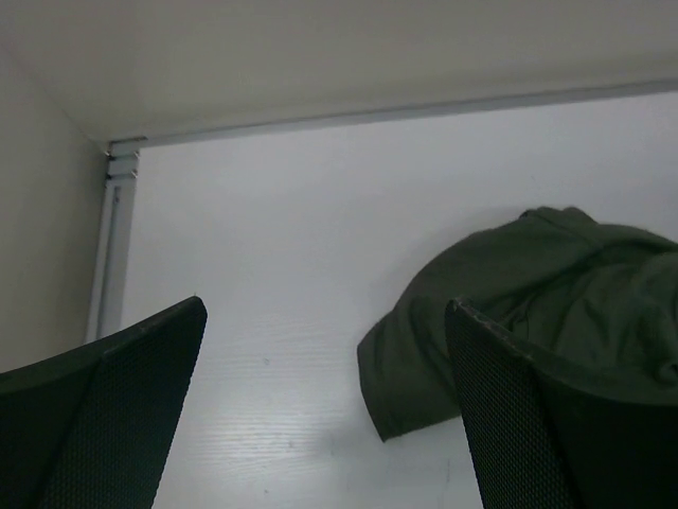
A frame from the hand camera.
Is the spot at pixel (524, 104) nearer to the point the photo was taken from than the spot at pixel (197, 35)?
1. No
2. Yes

1. No

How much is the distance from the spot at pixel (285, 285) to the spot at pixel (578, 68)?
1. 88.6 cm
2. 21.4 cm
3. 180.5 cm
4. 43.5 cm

4. 43.5 cm

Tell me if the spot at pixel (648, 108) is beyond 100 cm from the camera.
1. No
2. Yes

1. No

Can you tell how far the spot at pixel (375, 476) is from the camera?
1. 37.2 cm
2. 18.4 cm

1. 37.2 cm

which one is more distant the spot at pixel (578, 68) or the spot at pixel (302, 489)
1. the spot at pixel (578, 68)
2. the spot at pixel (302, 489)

1. the spot at pixel (578, 68)

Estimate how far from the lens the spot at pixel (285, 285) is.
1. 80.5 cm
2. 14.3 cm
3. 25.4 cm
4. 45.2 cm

4. 45.2 cm

